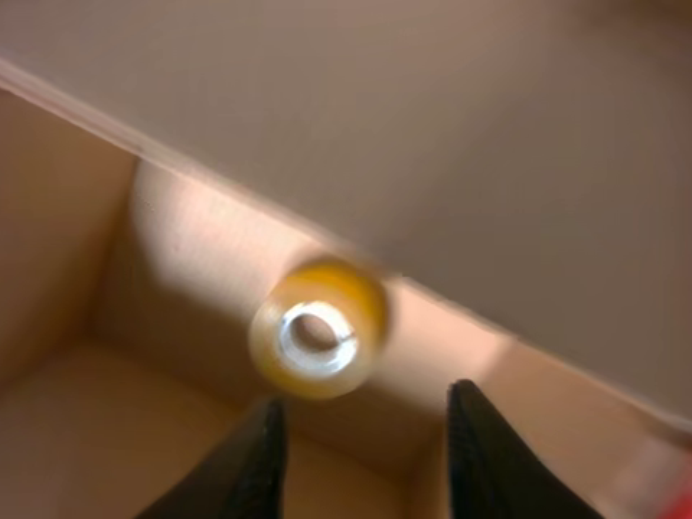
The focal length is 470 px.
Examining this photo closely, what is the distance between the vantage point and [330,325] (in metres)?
0.211

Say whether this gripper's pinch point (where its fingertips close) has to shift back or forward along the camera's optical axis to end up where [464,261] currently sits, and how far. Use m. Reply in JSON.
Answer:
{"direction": "forward", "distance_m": 0.018}

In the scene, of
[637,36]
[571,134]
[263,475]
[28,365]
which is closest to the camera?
[263,475]

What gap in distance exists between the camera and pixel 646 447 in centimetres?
11.5

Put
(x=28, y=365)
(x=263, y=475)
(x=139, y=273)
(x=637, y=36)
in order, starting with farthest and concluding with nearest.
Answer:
(x=139, y=273) > (x=28, y=365) > (x=637, y=36) > (x=263, y=475)

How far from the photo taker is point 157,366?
0.793ft

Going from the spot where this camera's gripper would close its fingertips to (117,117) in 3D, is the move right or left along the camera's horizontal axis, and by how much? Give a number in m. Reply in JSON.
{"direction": "left", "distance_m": 0.053}

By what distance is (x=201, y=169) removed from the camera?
0.107m

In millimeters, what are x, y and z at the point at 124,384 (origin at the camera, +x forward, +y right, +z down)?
(224, -106, 60)

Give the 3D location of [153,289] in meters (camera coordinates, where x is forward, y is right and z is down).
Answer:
(0.228, -0.093, 0.014)

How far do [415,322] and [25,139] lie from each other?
0.539 feet

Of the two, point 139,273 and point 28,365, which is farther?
point 139,273

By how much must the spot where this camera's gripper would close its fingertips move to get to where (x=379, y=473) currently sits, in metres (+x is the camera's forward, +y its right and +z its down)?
(0.156, 0.017, 0.080)

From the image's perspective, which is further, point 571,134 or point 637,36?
point 637,36

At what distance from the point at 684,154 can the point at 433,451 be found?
17.2 cm

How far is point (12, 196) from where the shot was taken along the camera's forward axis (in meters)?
0.144

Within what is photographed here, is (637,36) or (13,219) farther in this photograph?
(637,36)

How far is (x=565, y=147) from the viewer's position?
13.8cm

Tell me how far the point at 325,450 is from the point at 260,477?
0.616 ft

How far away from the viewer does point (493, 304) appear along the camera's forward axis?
0.111 meters

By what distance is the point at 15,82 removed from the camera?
0.106 m

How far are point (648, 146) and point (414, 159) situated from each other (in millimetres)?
84

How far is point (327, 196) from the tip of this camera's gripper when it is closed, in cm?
5.2

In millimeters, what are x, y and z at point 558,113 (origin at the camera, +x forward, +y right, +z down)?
(144, 66, -45)

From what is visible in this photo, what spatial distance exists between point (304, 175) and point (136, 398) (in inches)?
6.47

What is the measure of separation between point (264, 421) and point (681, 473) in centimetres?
22.9

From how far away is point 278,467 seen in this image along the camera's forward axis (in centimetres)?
8.4
